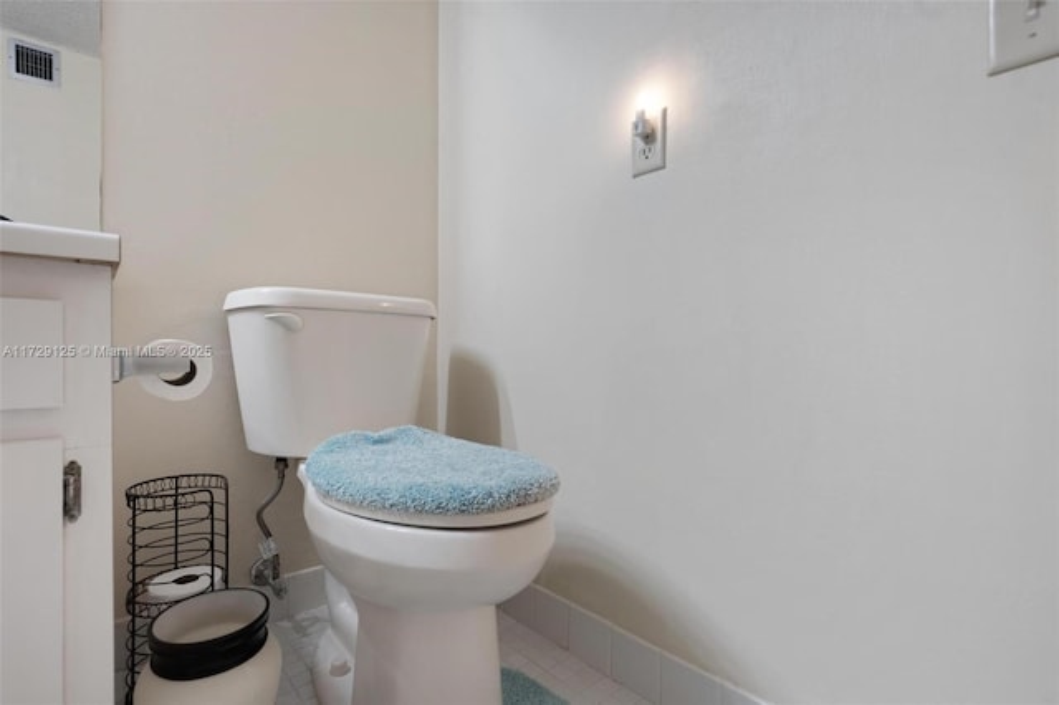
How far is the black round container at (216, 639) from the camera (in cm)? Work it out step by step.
Edges: (147, 645), (270, 613)
Physical size ≈ 20.5 cm
Size in the image = √((270 − 147)² + (645 − 613)²) = 127 px
Focal length ≈ 520 px
Distance from the camera = focal length × physical size / size in the image = 520 × 20.5 / 127 = 83.9 cm
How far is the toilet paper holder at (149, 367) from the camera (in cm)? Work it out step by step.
Edges: (113, 369), (196, 370)
Physical size ≈ 9.1 cm
Size in the image = √((196 − 113)² + (370 − 369)²) = 83 px
Distance from the camera = focal length × physical size / size in the image = 520 × 9.1 / 83 = 57.0 cm
